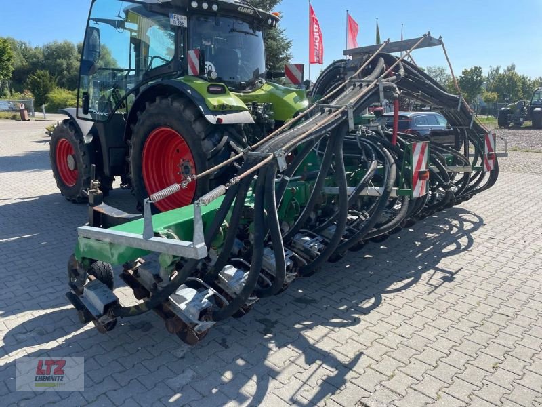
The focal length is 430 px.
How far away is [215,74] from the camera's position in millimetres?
4609

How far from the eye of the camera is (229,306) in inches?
98.9

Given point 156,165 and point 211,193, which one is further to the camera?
point 156,165

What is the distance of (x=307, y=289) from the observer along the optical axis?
3570 millimetres

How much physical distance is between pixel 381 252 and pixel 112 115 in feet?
11.9

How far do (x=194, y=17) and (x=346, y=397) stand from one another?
3949 millimetres

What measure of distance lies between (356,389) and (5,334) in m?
2.31

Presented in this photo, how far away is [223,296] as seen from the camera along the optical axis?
2844 millimetres

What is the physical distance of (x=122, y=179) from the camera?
5723mm

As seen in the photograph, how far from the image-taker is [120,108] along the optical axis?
5.34 meters

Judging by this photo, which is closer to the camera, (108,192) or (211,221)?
(211,221)

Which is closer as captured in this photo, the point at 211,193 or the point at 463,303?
the point at 211,193

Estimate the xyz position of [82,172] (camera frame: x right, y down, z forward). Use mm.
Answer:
(-2453, -402, 5625)

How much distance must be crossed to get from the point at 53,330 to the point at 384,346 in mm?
2225

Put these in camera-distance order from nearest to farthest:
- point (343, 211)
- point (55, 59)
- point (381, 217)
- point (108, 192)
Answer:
point (343, 211), point (381, 217), point (108, 192), point (55, 59)

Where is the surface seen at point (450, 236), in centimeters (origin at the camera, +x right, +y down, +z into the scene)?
(203, 37, 487)

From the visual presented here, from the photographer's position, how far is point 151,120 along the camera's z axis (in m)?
4.36

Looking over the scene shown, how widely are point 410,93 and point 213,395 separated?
3.60m

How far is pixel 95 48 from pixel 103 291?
12.9 ft

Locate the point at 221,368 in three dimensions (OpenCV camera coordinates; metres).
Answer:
(-0.29, 0.97, 2.54)

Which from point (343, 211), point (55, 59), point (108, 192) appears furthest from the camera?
point (55, 59)

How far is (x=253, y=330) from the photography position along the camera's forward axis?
2.97 metres

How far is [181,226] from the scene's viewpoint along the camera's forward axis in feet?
9.25
